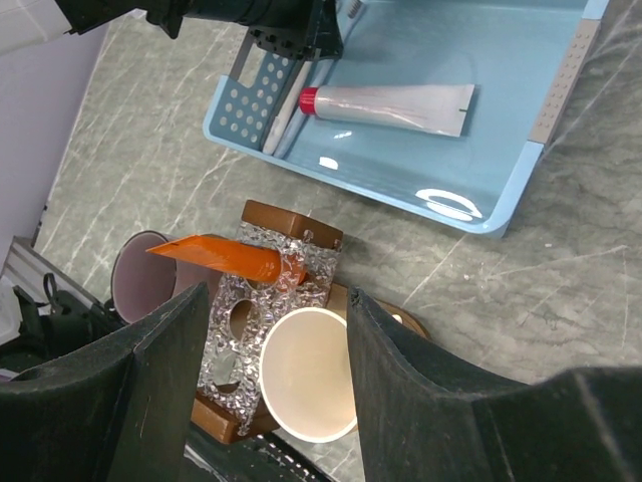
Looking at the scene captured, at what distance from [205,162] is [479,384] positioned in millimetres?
510

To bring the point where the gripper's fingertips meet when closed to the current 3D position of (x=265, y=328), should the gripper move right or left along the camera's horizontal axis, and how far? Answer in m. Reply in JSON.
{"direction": "left", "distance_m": 0.029}

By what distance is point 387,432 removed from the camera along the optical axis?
8.2 cm

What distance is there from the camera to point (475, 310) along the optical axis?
0.354 metres

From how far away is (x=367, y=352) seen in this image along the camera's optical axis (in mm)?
102

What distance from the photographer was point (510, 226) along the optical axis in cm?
35.3

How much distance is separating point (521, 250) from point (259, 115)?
28.4cm

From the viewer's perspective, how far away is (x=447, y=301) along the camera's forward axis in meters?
0.366

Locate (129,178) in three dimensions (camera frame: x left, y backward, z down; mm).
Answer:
(274, -603, -90)

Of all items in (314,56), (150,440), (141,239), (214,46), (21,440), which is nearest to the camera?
(21,440)

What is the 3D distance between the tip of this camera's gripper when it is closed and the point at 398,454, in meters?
0.082

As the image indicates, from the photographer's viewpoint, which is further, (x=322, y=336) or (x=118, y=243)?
(x=118, y=243)

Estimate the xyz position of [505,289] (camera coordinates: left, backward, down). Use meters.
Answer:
(-0.142, -0.347, 0.038)

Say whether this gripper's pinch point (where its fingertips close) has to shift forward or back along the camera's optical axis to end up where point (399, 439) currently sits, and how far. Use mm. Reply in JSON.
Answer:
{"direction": "back", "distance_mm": 76}

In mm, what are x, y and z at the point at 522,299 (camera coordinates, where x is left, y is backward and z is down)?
(-152, -340, 44)

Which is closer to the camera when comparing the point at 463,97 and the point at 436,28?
the point at 463,97

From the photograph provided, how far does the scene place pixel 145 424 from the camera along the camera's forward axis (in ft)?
0.277

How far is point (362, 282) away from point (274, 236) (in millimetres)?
101

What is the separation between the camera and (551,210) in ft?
1.117

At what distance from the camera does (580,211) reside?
0.331 meters

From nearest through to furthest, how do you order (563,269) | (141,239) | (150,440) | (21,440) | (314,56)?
(21,440), (150,440), (563,269), (314,56), (141,239)

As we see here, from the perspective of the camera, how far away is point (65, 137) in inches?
29.80

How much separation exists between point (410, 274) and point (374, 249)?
0.134 ft

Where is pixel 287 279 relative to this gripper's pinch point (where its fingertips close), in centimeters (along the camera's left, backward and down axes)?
(1.1, -19.8, 1.3)

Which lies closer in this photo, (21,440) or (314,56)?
(21,440)

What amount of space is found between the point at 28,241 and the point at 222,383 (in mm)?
599

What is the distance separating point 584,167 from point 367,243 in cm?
17.9
